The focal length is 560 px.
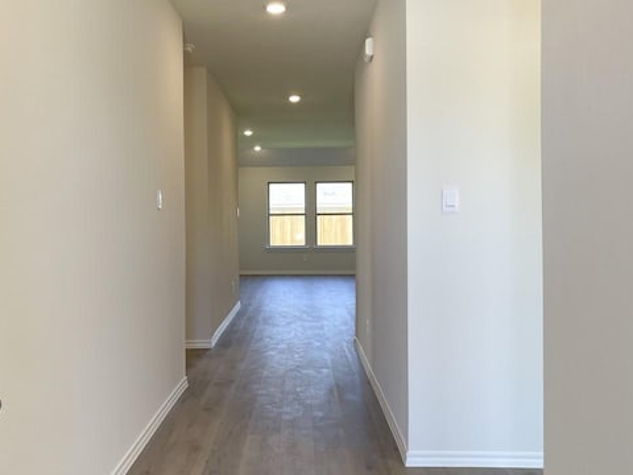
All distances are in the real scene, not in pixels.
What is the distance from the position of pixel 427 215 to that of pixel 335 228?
960cm

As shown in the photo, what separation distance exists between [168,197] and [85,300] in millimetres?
1548

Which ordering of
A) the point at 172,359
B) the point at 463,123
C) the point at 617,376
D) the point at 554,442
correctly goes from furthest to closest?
the point at 172,359, the point at 463,123, the point at 554,442, the point at 617,376

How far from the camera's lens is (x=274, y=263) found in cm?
1235

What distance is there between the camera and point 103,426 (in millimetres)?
2299

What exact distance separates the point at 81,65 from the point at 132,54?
2.46 ft

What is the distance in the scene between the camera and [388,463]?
2.78 metres

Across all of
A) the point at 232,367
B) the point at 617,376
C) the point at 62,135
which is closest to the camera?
the point at 617,376

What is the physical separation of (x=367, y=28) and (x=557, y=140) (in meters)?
3.02

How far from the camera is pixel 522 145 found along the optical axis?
270 cm

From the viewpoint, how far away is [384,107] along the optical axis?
3409 mm

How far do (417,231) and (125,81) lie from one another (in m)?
1.58

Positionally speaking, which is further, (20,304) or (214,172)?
(214,172)

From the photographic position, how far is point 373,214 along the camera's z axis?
13.1 feet

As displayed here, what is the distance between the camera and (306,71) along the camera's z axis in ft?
17.5

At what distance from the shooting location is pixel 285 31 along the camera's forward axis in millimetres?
4165

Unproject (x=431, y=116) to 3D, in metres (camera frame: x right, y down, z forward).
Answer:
(0.54, -0.57, 2.69)

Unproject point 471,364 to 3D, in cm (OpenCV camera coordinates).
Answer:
(73, 61, 272)

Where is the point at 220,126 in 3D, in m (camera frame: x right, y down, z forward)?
(-1.05, -1.23, 6.11)

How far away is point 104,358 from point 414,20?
2077 millimetres

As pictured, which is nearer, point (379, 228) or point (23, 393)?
point (23, 393)

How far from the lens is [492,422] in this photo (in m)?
2.72

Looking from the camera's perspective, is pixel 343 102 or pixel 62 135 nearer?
pixel 62 135
